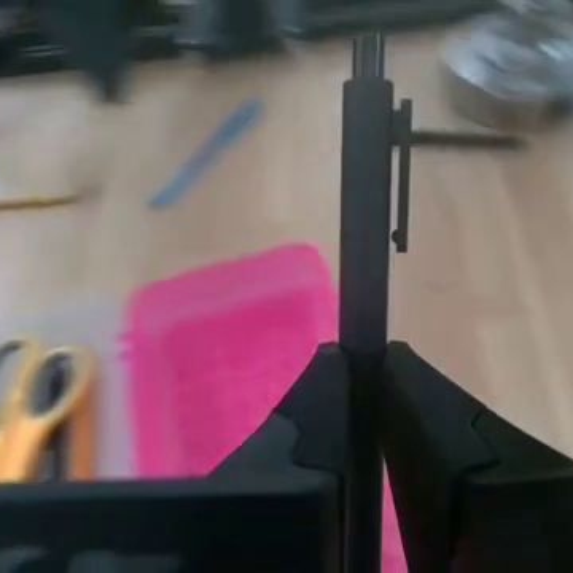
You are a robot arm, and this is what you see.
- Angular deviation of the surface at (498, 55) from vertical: 73°
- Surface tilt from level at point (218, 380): 0°
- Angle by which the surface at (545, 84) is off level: 18°
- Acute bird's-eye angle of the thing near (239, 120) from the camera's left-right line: 59°
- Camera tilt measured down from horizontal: 54°
